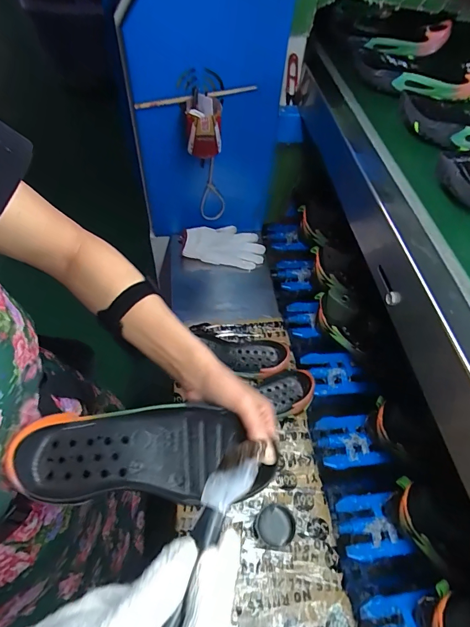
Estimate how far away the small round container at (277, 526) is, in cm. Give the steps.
Endpoints: (274, 503), (274, 549)
True size: about 7.1 cm
Apparent size = 549 - 503 = 46 px
Focal length: about 380 px
Depth = focal length * true size / apparent size = 380 * 7.1 / 46 = 58.7 cm
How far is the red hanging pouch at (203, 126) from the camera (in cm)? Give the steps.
Endpoints: (203, 93), (203, 159)
True size: about 12.4 cm
Apparent size = 159 - 93 = 66 px
Depth = focal length * true size / apparent size = 380 * 12.4 / 66 = 71.4 cm
